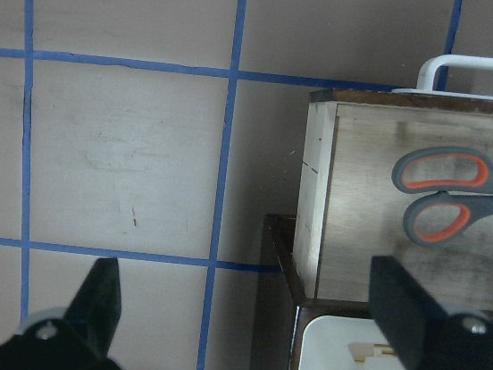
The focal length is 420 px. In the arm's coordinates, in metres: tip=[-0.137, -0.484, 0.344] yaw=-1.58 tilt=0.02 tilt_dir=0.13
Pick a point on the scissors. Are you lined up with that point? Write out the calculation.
Scissors: pixel (473, 208)
Going straight down, the gripper lands at: (231, 137)
Gap right in the picture ≈ 0.217 m
Gap up in the picture ≈ -0.050 m
Picture right, in the arm's axes = (cos(yaw), sin(yaw)) = (cos(-1.58), sin(-1.58)) = (-0.009, -1.000)
Picture up, in the arm's axes = (-sin(yaw), cos(yaw)) = (1.000, -0.009)
Move = gap right × picture right + gap up × picture up = 0.217 × (-0.009, -1.000) + (-0.050) × (1.000, -0.009) = (-0.052, -0.217) m
Goal = tip + move = (-0.137, -0.484) + (-0.052, -0.217) = (-0.189, -0.701) m
Length of the move = √((-0.052)² + (-0.217)²) = 0.223 m
Lined up (within 0.02 m)? 0.223 ≥ 0.02, so no
